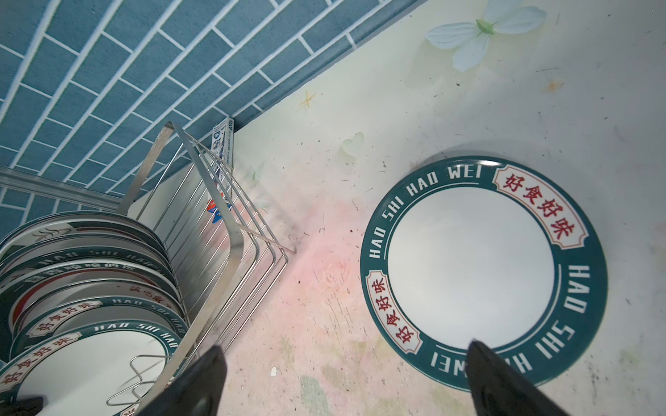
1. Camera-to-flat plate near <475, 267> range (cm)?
about 21.5 centimetres
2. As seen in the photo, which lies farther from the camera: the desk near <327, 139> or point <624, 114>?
the desk near <327, 139>
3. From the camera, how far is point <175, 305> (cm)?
about 35.8 centimetres
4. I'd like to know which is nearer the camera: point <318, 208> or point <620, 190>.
point <620, 190>
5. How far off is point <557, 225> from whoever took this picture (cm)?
about 17.8 centimetres
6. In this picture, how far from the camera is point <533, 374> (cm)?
about 16.0 centimetres
